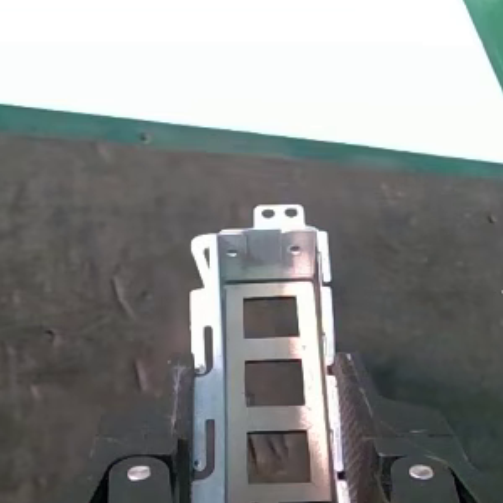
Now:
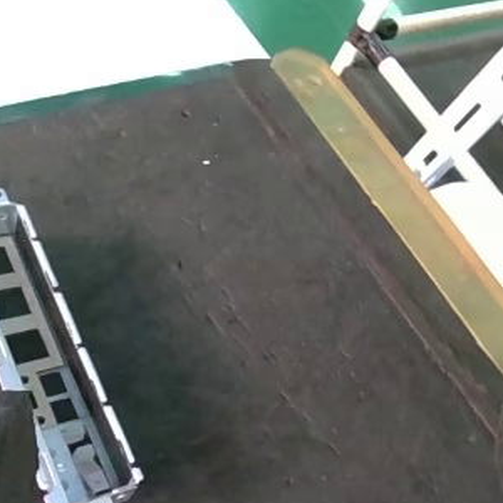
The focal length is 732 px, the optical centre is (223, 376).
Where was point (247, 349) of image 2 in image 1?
out of view
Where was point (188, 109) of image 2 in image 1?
[498, 215]
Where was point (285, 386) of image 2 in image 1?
out of view
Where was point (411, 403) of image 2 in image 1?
out of view
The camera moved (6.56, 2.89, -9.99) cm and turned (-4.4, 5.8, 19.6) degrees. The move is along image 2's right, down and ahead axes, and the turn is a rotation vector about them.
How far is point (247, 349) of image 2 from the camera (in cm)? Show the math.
In image 1: out of view, so can't triangulate
Depth by eye ~ 32.8 cm
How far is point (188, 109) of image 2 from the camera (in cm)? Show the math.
In image 1: (498, 215)
Lens distortion: small
With the camera's turn undone = (498, 215) rotated by (4.4, -5.8, -19.6) degrees = (345, 90)
Shift in x = 345 - 188 = 157 px
Pixels from centre = 345 - 223 = 122 px
Depth = (focal length * move right - pixels from centre * move ahead) / shift = (732 * 6.56 - 122 * (-9.99)) / 157 = (4801.92 - (-1218.78)) / 157 = 6020.7 / 157 = 38.3 cm
